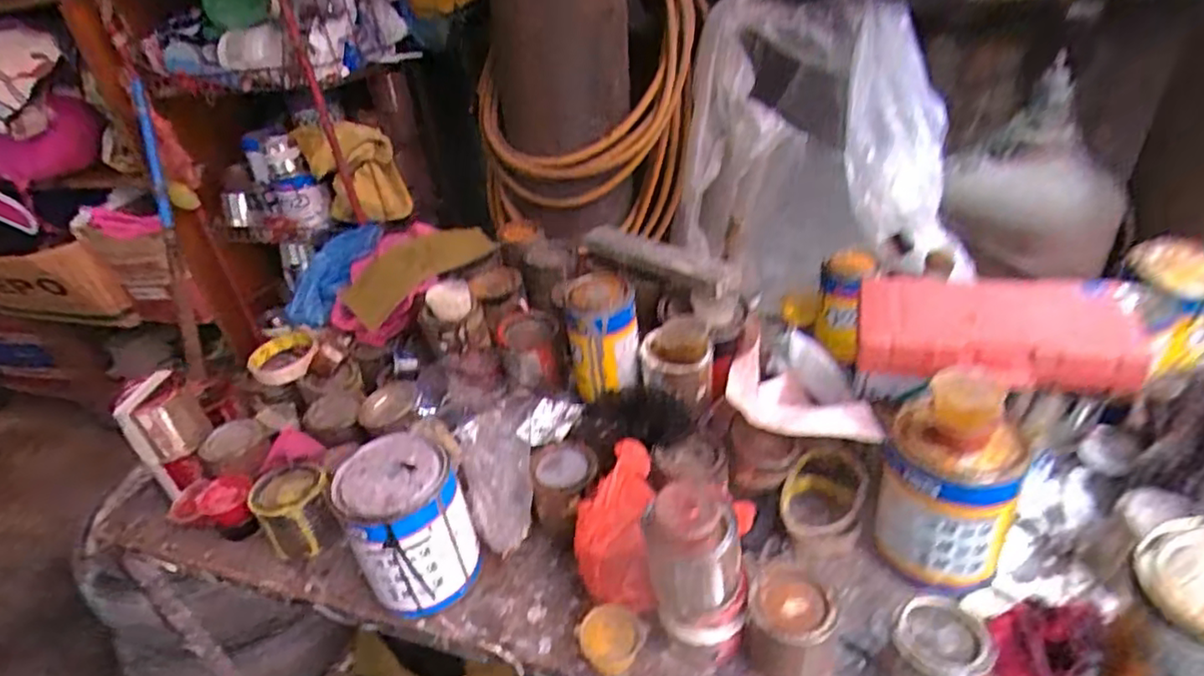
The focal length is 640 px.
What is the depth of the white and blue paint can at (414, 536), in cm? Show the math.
Opposite edges: (373, 439), (451, 606)
Physical size ~ 16.9 cm
Size in the image = sqrt((451 - 373)**2 + (606 - 439)**2) = 184 px
Depth = focal length * physical size / size in the image = 640 * 16.9 / 184 = 58.8 cm
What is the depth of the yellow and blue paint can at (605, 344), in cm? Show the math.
Opposite edges: (595, 271), (610, 392)
Physical size ~ 13.0 cm
Size in the image = sqrt((610 - 595)**2 + (392 - 271)**2) = 122 px
Depth = focal length * physical size / size in the image = 640 * 13.0 / 122 = 68.2 cm
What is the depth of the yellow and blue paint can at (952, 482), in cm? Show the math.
Opposite edges: (981, 375), (924, 587)
Physical size ~ 19.1 cm
Size in the image = sqrt((981 - 924)**2 + (587 - 375)**2) = 220 px
Depth = focal length * physical size / size in the image = 640 * 19.1 / 220 = 55.6 cm
